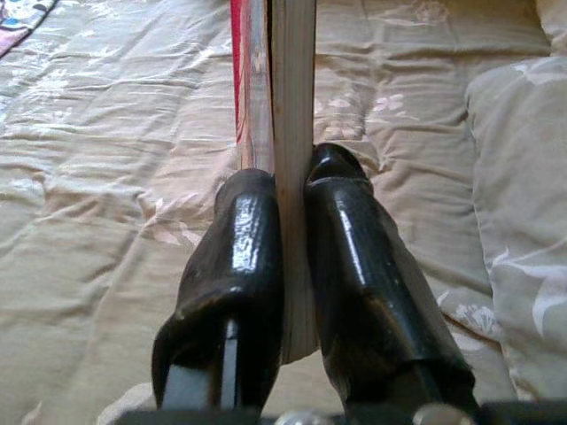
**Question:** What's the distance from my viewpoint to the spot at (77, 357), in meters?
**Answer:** 0.347

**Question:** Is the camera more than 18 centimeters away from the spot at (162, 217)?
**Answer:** yes

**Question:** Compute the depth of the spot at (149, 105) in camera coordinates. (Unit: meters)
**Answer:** 0.569

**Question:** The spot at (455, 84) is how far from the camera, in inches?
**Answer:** 21.7

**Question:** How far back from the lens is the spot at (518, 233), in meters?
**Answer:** 0.316

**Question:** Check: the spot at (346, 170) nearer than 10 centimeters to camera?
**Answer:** yes

